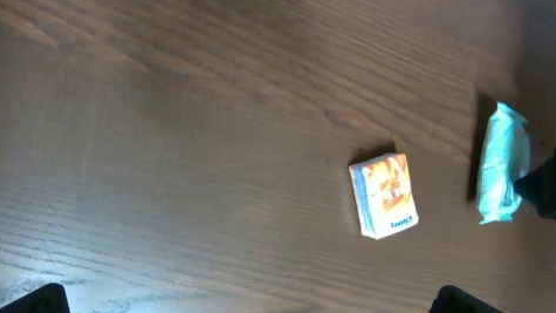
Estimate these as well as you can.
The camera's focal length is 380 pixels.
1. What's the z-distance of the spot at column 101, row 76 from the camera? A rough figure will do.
0.30m
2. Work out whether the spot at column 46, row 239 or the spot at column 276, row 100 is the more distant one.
the spot at column 276, row 100
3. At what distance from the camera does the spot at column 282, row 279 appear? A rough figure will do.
0.36m
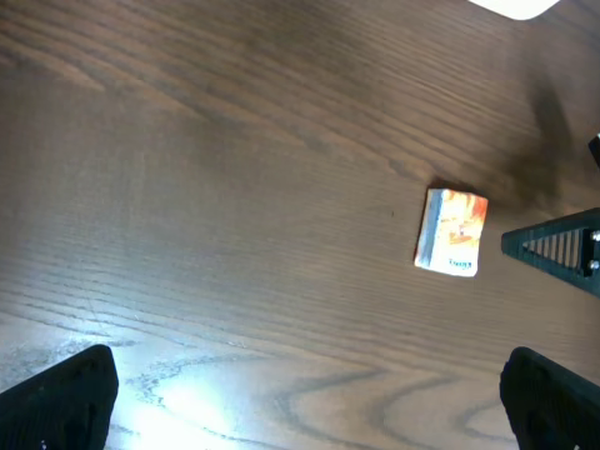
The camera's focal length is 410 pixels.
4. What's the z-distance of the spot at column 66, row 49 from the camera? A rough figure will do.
0.29m
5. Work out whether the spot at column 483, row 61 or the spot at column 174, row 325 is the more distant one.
the spot at column 483, row 61
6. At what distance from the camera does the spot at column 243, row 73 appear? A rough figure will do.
0.33m
